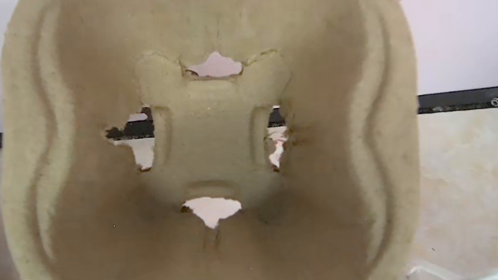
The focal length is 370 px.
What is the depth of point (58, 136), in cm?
9.9
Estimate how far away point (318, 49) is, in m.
0.113
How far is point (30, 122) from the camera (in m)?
0.097
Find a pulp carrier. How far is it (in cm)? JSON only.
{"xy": [211, 18], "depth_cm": 11.3}
